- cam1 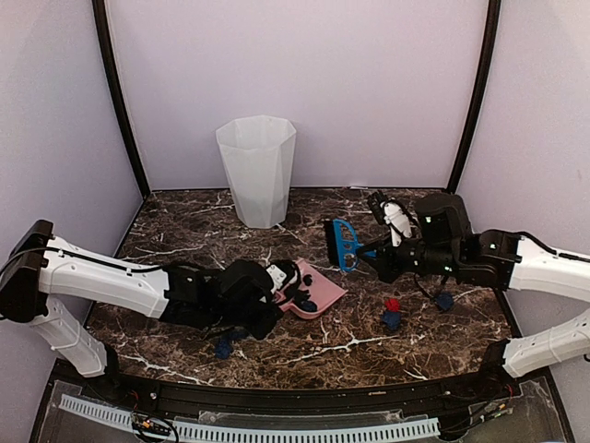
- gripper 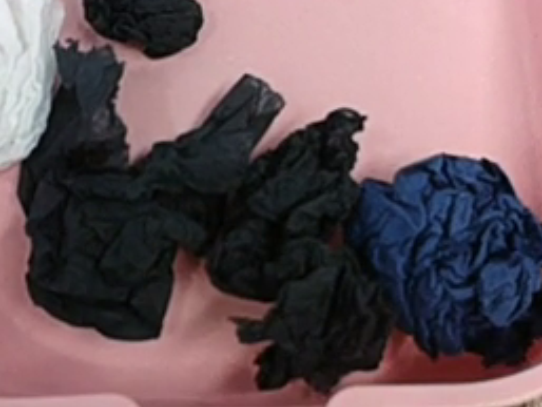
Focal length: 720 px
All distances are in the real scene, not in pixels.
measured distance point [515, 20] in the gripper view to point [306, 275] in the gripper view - 0.072 m
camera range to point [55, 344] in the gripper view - 0.125 m
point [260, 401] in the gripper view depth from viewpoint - 0.121 m
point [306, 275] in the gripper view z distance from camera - 0.121 m
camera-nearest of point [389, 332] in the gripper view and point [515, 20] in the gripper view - point [389, 332] in the gripper view
